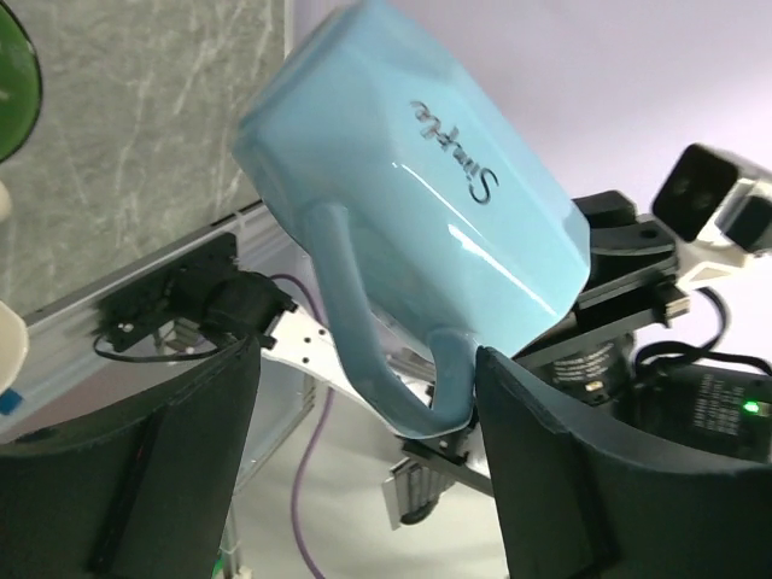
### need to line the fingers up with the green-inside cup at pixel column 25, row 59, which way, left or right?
For the green-inside cup at pixel column 25, row 59, it's left.

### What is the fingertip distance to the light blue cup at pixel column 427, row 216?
It's 47 millimetres.

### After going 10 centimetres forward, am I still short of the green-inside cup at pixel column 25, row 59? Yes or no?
yes

